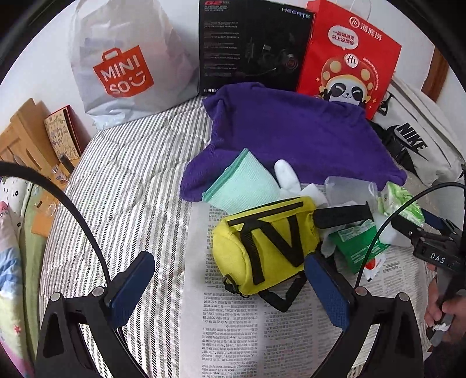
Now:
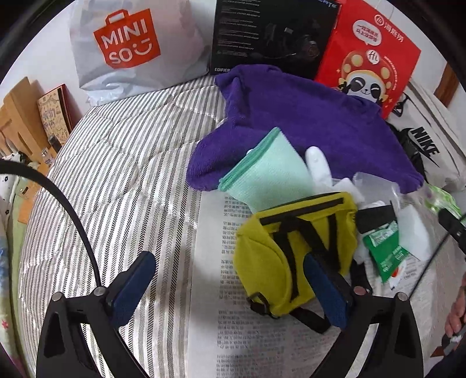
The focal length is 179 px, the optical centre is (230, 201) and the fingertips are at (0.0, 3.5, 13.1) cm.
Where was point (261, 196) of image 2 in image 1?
[235, 204]
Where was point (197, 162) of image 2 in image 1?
[187, 179]
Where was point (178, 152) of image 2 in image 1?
[174, 171]
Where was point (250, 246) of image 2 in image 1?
[221, 242]
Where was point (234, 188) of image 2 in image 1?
[213, 199]
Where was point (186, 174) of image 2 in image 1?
[180, 189]
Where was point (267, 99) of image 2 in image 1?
[250, 116]
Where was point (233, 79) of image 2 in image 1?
[218, 102]
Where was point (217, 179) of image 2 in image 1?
[201, 193]
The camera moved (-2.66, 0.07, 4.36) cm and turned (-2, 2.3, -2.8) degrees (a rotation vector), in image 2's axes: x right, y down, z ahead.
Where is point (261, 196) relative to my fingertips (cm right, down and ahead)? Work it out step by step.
In image 1: (235, 204)
Lens distortion: small
Corrected for the turn = (235, 204) rotated by (2, -2.3, 2.8) degrees = (228, 198)
Shift in x = 228 - 261 = -33 px
Pixels from centre = 228 - 230 = -2 px
Depth = (focal length * move right - pixels from centre * move ahead) / shift = (179 * (-2.66) - (-2) * 4.36) / (-33) = (-476.14 - (-8.72)) / (-33) = -467.42 / (-33) = 14.2 cm
Right of the camera = (x - centre x) * depth / focal length = (261 - 230) * 14.2 / 179 = 2.5 cm
Down from the camera = (y - centre y) * depth / focal length = (196 - 201) * 14.2 / 179 = -0.4 cm
From the fingertips = (right, down, depth) - fingertips = (2.5, -0.4, 14.2) - (0.0, 3.5, 13.1) = (2.5, -3.9, 1.1) cm
Between the fingers? no
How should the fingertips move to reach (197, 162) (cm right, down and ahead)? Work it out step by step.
In image 1: (187, 179)
Lens distortion: small
Corrected for the turn = (187, 179) rotated by (2, -2.3, 2.8) degrees = (180, 170)
Shift in x = 180 - 197 = -17 px
Pixels from centre = 180 - 230 = -50 px
Depth = (focal length * move right - pixels from centre * move ahead) / shift = (179 * (-2.66) - (-50) * 4.36) / (-17) = (-476.14 - (-218)) / (-17) = -258.14 / (-17) = 15.2 cm
Right of the camera = (x - centre x) * depth / focal length = (197 - 230) * 15.2 / 179 = -2.8 cm
Down from the camera = (y - centre y) * depth / focal length = (162 - 201) * 15.2 / 179 = -3.3 cm
From the fingertips = (right, down, depth) - fingertips = (-2.8, -3.3, 15.2) - (0.0, 3.5, 13.1) = (-2.8, -6.8, 2.1) cm
Between the fingers? no
